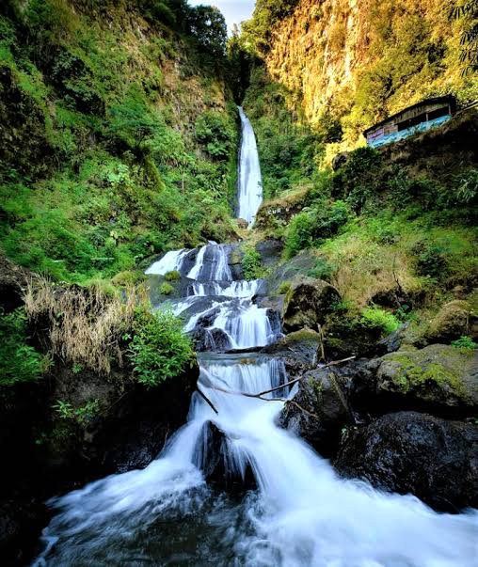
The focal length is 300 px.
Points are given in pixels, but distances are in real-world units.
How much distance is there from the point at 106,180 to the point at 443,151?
56.6 ft

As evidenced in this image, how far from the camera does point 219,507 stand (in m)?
3.98

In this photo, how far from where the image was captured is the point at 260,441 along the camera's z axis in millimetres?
5148

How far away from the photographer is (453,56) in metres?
18.7

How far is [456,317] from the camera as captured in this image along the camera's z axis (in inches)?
211

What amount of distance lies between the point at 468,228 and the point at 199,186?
22.1 meters

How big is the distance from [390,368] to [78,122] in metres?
21.4

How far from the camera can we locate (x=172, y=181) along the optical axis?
25.0 meters

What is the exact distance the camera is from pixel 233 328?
10.2m

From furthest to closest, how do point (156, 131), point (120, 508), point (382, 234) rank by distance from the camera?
1. point (156, 131)
2. point (382, 234)
3. point (120, 508)

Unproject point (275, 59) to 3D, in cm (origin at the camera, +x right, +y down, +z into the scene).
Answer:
(462, -2856, 3872)

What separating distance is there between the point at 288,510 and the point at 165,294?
11269 millimetres

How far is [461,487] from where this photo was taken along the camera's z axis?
3311 millimetres

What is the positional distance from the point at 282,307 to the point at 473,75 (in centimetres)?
1825

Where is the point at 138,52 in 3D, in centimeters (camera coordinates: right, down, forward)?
(-918, -2122, 2783)

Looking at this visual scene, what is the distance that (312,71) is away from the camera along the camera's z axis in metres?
32.0

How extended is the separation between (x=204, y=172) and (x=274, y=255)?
15895mm

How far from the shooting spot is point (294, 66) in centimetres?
3525

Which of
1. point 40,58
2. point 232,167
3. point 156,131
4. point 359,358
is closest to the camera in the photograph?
point 359,358

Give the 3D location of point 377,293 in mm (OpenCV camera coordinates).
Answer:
(4150, 309, 9078)

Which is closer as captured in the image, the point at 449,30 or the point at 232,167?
the point at 449,30

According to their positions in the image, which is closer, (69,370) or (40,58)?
(69,370)

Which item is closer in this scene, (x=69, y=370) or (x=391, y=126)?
(x=69, y=370)
